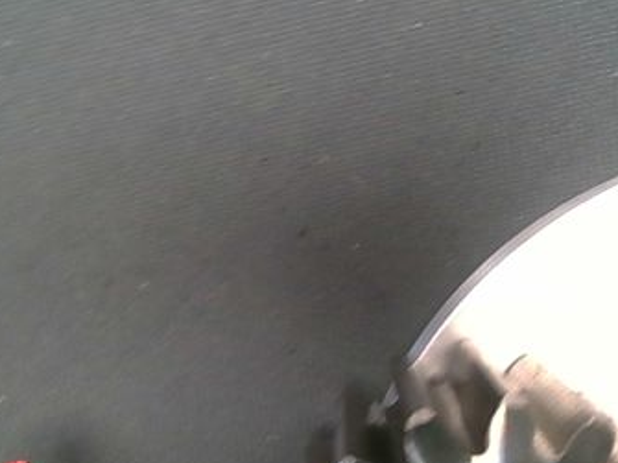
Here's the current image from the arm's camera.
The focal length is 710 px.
Point x=561, y=71 lies at roughly 0.109 m from the camera.
Point x=115, y=15 is at a depth of 0.109 m.
Measured from the camera, point x=417, y=4 is 0.108 m away.
